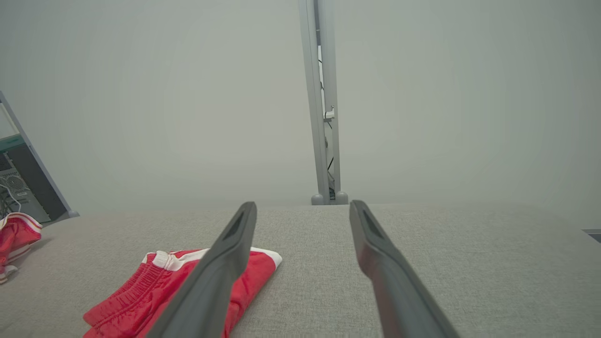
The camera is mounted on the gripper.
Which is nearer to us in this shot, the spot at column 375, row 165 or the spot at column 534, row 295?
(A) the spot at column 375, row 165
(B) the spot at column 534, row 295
B
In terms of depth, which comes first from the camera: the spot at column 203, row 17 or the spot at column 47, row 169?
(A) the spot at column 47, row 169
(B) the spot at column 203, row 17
B
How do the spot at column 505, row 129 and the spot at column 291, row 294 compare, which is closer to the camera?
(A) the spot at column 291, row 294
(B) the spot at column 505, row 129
A
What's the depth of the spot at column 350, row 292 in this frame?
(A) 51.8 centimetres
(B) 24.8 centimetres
B
